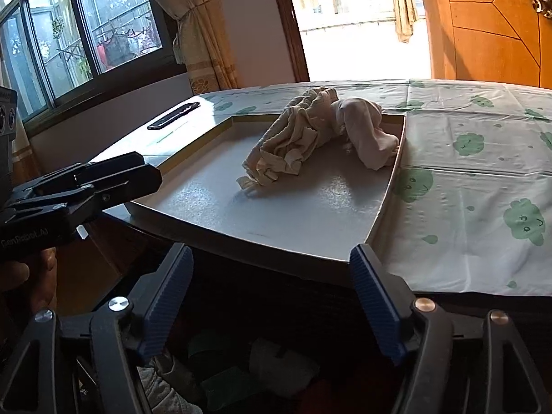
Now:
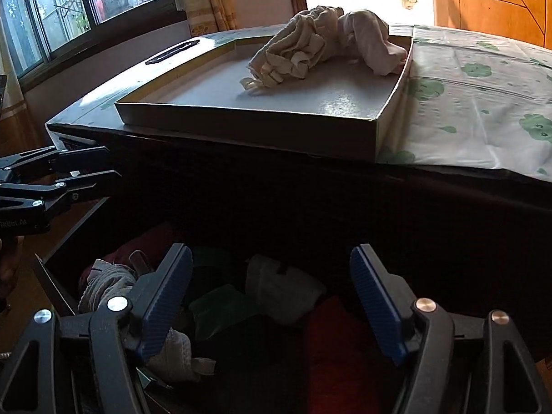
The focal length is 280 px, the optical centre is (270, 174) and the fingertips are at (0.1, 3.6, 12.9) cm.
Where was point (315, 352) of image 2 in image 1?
out of view
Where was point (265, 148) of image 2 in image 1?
[261, 267]
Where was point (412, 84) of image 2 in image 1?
[402, 178]
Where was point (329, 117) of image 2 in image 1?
[315, 256]
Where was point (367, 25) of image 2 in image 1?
[358, 119]
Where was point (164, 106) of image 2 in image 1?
[167, 216]
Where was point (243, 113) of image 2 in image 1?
[239, 242]
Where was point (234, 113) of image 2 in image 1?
[231, 241]
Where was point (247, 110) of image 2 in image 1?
[242, 241]
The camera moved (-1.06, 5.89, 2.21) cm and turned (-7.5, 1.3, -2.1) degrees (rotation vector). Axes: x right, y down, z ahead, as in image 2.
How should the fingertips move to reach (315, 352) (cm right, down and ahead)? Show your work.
Match in image 1: out of view, so can't triangulate
Estimated depth ≈ 15.8 cm
Right of the camera ≈ 3.0 cm
Down from the camera ≈ 11.9 cm
From the fingertips = (right, down, depth) - fingertips = (3.0, 11.9, 15.8) - (0.1, 3.6, 12.9) = (2.9, 8.3, 2.9) cm
Between the fingers? no
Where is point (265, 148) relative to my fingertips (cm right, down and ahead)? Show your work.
Match in image 1: (261, 267)
Lens distortion: small
Corrected for the turn = (261, 267) rotated by (7.5, -1.3, 2.1) degrees = (252, 227)
Disparity in y = 227 - 148 = 79 px
Pixels from centre = 227 - 174 = 53 px
Depth = (focal length × move down - pixels from centre × move ahead) / disparity = (280 × 5.89 - 53 × 2.21) / 79 = (1649.2 - 117.13) / 79 = 1532.07 / 79 = 19.4 cm
Right of the camera = (x - centre x) × depth / focal length = (265 - 270) × 19.4 / 280 = -0.3 cm
Down from the camera = (y - centre y) × depth / focal length = (148 - 174) × 19.4 / 280 = -1.8 cm
From the fingertips = (right, down, depth) - fingertips = (-0.3, -1.8, 19.4) - (0.1, 3.6, 12.9) = (-0.4, -5.4, 6.5) cm
Between the fingers? no
